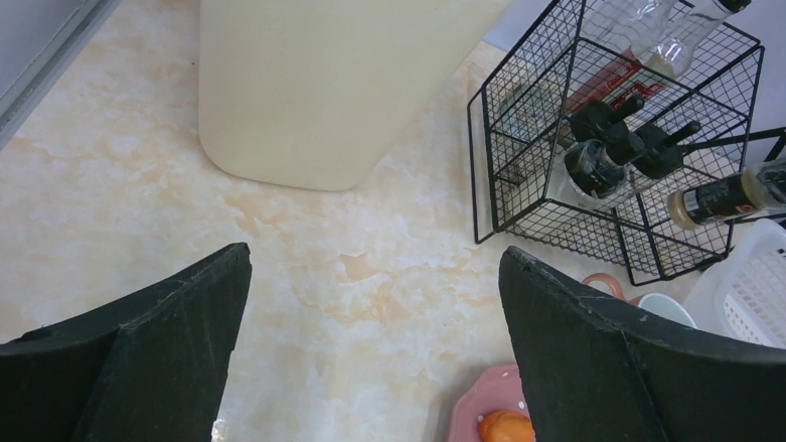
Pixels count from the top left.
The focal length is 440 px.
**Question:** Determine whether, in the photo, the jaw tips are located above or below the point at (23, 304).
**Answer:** above

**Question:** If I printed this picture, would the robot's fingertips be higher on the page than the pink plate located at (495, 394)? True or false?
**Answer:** true

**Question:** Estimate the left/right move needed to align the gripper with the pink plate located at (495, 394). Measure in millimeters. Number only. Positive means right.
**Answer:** 119

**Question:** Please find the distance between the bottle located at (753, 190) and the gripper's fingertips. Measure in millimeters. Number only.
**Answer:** 384

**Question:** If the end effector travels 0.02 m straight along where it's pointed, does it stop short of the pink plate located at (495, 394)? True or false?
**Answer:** true

